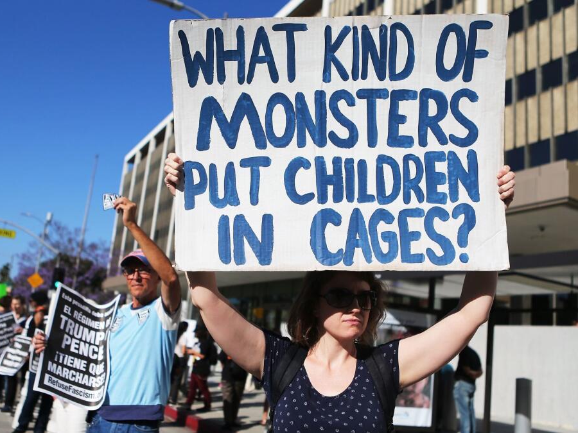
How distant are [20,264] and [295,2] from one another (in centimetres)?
3394

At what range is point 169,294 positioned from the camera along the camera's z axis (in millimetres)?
3328

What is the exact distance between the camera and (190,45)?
2.40 metres

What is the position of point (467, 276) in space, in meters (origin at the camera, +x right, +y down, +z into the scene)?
(0.69, 0.23, 2.41)

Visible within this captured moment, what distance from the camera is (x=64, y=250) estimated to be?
1856 inches

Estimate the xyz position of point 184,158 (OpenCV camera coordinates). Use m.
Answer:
(-0.40, -0.22, 2.35)

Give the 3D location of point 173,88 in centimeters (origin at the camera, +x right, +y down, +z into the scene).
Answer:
(-44, -49, 238)

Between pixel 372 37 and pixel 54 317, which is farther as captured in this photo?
pixel 54 317

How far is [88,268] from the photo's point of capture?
175 ft

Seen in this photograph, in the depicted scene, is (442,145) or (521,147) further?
(521,147)

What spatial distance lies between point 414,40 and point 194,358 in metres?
12.6

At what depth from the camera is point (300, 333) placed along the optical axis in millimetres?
2377

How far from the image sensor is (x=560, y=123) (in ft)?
79.2

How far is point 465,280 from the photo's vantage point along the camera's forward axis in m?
2.37

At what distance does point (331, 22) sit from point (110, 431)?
230 cm

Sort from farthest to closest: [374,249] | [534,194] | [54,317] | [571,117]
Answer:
[571,117] > [534,194] > [54,317] > [374,249]

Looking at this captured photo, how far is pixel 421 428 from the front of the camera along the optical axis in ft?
32.2

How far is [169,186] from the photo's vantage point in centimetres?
239

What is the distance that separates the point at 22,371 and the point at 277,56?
888 cm

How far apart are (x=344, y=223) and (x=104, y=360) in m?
1.96

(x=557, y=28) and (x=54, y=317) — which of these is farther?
(x=557, y=28)

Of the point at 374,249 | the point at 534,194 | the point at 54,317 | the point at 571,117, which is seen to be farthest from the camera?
the point at 571,117

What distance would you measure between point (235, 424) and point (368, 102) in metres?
9.12
